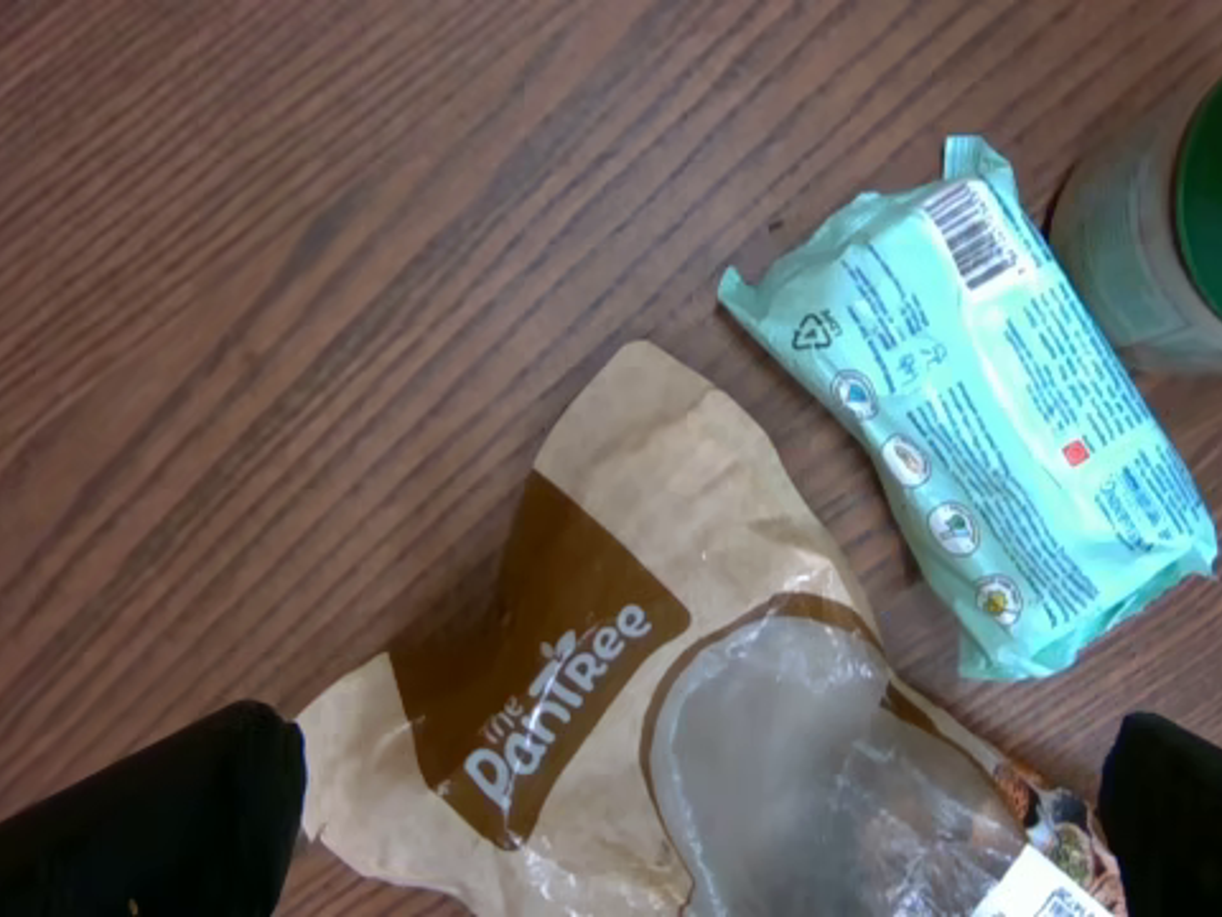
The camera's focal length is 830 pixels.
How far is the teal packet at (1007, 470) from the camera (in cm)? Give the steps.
Physical size ~ 12.4 cm
Endpoints: (846, 204), (1106, 634)
Size in pixels = sqrt((1106 - 846)**2 + (634 - 204)**2) = 502 px
Distance = focal length * physical size / size in pixels = 830 * 12.4 / 502 = 20.5 cm
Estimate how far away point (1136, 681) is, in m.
0.23
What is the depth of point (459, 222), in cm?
22.0
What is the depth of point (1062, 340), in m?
0.20
